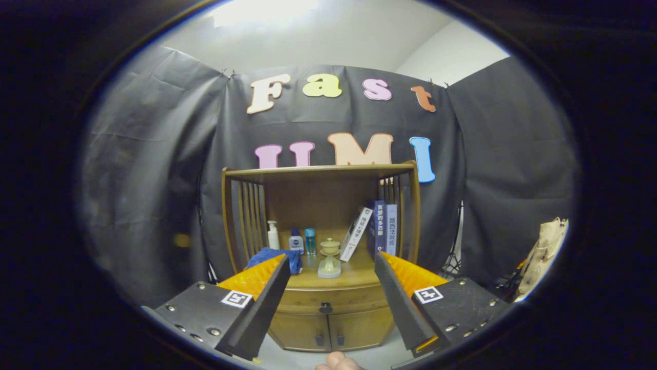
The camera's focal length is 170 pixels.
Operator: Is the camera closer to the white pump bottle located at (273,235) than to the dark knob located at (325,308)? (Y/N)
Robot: N
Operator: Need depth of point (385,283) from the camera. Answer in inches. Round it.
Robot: Estimated at 4 in.
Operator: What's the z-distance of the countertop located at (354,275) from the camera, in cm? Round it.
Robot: It's roughly 49 cm from the lens.
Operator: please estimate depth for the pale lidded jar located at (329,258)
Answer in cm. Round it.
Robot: Close to 53 cm.
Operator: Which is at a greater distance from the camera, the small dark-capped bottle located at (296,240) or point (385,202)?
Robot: That would be the small dark-capped bottle located at (296,240).
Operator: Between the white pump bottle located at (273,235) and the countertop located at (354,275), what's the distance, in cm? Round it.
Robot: Estimated: 38 cm.
